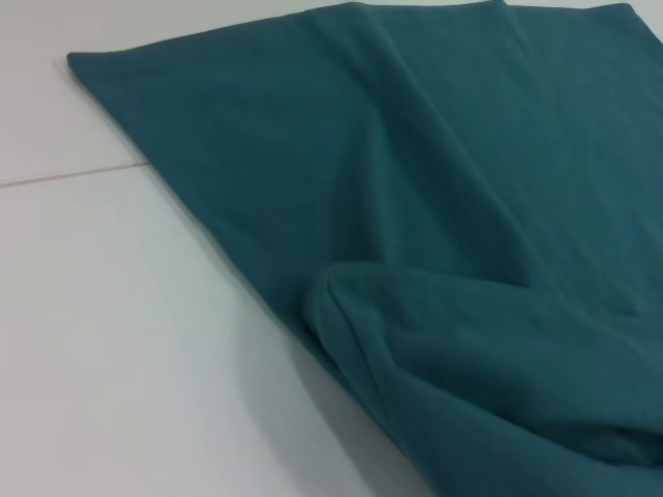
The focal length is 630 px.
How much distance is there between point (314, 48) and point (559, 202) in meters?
0.195

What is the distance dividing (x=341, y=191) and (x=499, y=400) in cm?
14.2

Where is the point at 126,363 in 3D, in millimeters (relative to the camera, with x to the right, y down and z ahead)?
(-82, 46, 263)

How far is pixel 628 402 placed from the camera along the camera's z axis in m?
0.304

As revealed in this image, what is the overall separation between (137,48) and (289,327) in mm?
213

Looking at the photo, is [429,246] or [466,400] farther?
[429,246]

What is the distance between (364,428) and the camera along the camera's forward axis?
0.896 feet

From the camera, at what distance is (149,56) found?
38.9cm

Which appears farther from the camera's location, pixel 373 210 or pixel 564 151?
pixel 564 151

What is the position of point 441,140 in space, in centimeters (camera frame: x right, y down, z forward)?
(7.4, -7.2, 40.2)

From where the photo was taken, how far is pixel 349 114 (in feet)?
1.327

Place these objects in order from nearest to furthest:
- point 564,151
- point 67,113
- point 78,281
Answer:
point 78,281
point 67,113
point 564,151

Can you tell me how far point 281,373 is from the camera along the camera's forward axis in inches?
10.98

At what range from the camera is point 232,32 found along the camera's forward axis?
428 millimetres

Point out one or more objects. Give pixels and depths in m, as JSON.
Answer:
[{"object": "shirt", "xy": [414, 207], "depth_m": 0.365}]

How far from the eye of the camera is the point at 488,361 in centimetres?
29.8

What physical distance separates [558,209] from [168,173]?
0.238m

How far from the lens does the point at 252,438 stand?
0.257m
